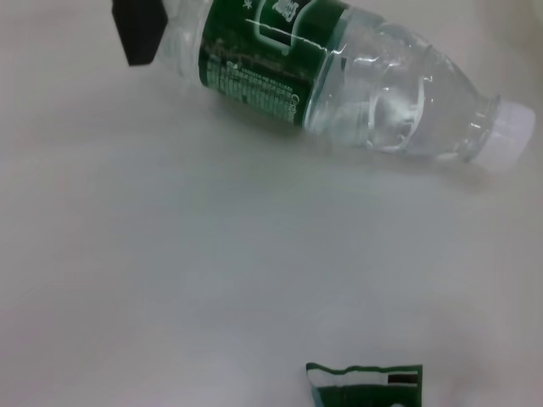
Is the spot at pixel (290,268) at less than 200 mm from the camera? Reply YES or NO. NO
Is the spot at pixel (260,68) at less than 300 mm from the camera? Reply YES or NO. YES
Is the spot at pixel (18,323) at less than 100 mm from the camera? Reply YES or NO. NO
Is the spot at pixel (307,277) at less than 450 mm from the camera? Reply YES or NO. YES
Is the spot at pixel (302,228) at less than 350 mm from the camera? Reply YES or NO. YES
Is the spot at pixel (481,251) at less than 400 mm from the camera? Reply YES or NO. YES
